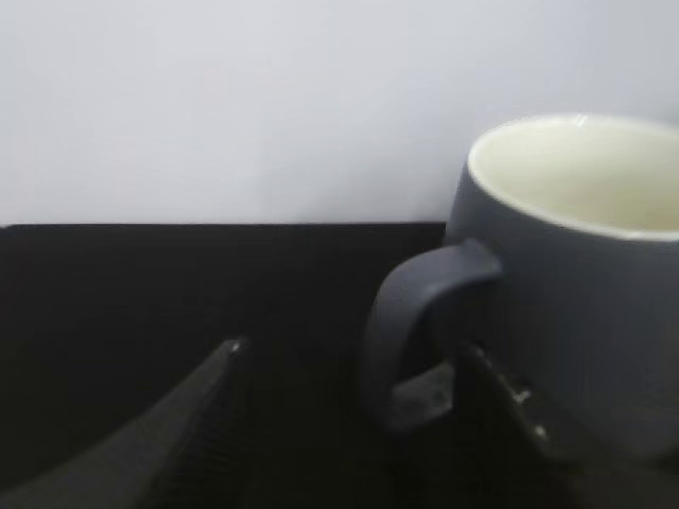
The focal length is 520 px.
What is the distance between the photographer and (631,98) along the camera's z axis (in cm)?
24.1

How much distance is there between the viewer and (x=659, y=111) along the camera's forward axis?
0.243m

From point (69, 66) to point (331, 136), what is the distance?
12.6cm

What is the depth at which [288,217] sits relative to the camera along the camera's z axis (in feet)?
0.922

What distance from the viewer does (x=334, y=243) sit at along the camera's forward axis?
26.1 centimetres

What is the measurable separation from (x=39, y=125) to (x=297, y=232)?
138mm

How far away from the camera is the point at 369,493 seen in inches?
5.81

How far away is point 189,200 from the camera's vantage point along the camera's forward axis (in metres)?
0.279

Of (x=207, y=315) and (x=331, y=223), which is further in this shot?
(x=331, y=223)

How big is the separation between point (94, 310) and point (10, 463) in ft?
0.240

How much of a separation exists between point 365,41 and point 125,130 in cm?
12.6

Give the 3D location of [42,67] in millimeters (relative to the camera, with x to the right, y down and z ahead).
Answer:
(-139, -80, 247)

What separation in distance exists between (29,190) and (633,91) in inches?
11.97

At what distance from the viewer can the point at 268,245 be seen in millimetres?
260

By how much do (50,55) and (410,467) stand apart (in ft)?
0.771

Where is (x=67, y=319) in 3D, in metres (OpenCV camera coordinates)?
(-0.113, 0.034, 0.218)

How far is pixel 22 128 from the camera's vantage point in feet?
0.862

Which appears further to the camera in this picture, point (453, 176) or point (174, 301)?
point (453, 176)

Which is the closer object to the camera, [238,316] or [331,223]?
[238,316]

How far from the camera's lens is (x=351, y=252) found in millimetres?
253

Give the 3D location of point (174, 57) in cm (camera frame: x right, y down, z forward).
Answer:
(-7.6, -8.3, 24.2)
